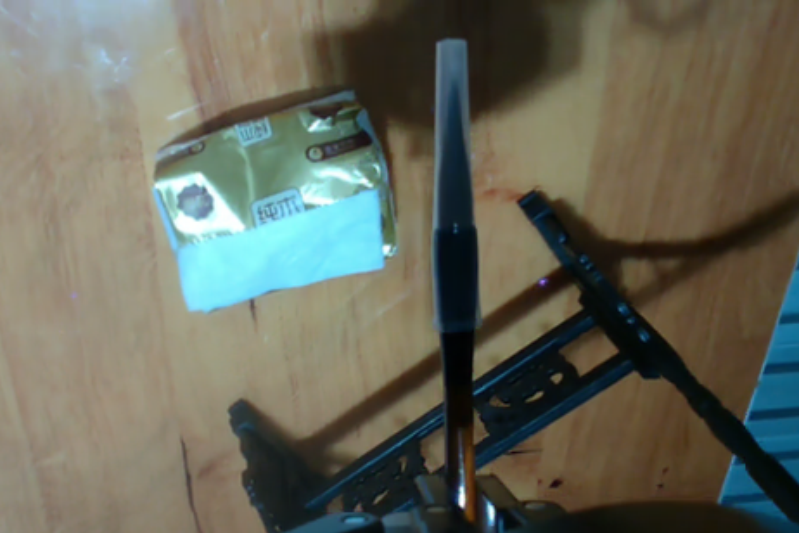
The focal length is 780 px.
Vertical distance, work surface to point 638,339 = 11.9 cm.
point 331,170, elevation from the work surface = 6.0 cm.
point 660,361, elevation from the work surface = 13.7 cm.
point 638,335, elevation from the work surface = 11.8 cm.
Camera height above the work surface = 44.7 cm.
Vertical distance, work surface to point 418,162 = 0.0 cm.
